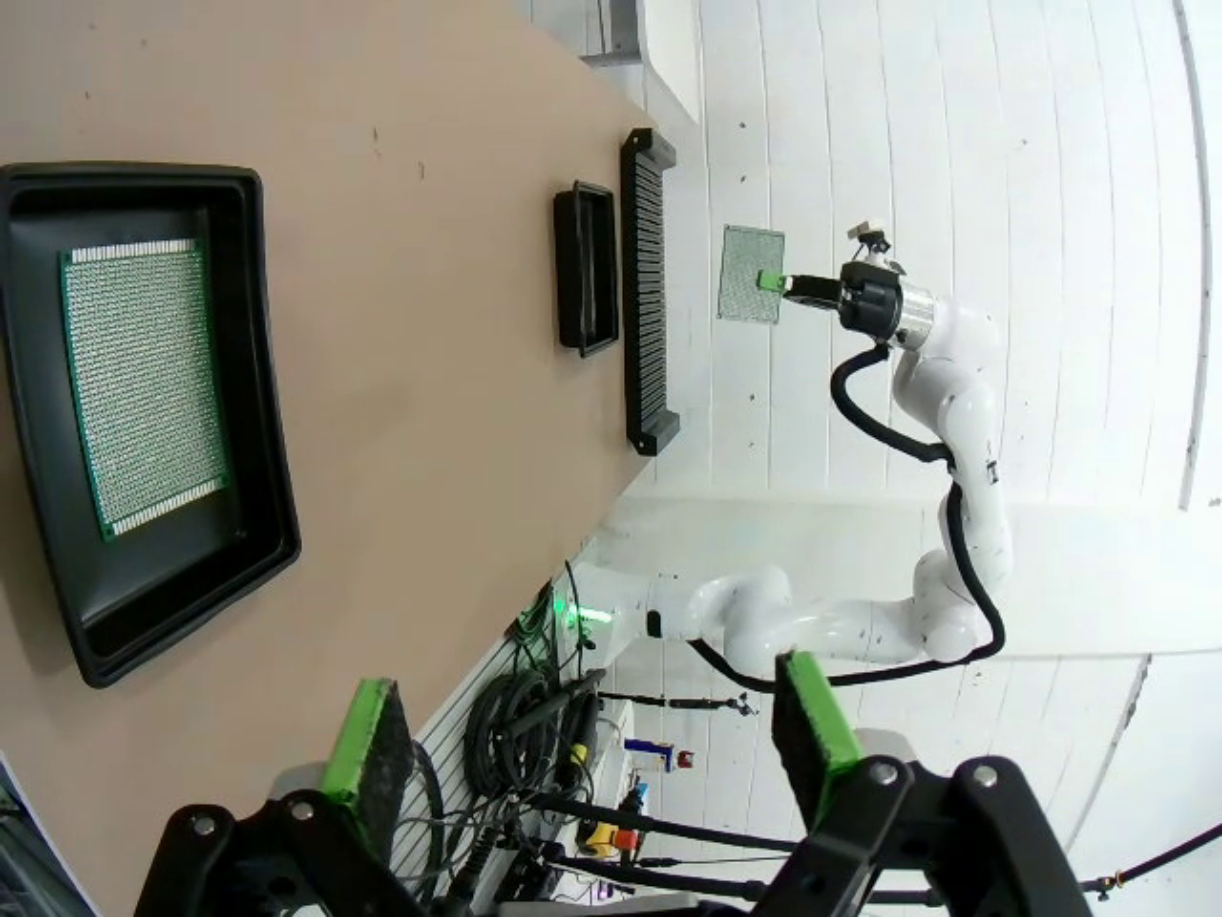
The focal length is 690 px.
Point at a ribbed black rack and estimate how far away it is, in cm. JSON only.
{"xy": [646, 153], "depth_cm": 92.5}
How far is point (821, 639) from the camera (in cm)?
102.1
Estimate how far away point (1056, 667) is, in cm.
206.9
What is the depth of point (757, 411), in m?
2.17
